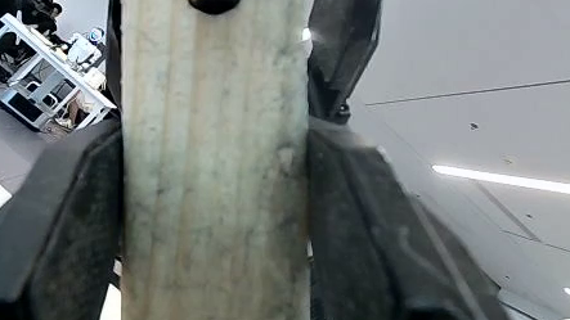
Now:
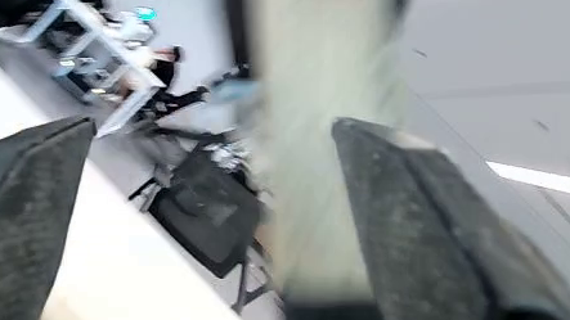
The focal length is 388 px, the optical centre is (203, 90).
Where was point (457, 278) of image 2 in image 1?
on the gripper
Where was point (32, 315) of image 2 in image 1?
on the gripper
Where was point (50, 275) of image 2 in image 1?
on the gripper
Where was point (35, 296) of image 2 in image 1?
on the gripper
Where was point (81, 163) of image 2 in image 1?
on the gripper
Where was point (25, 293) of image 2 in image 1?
on the gripper
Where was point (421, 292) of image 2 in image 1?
on the gripper
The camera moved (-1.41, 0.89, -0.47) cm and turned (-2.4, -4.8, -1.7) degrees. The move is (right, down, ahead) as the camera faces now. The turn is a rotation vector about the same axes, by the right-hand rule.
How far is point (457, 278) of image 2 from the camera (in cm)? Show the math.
Match in image 1: it moves with the camera, so can't triangulate
Depth ~ 5.5 cm
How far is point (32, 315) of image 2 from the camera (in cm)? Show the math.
Match in image 1: it moves with the camera, so can't triangulate
Depth ~ 7.3 cm
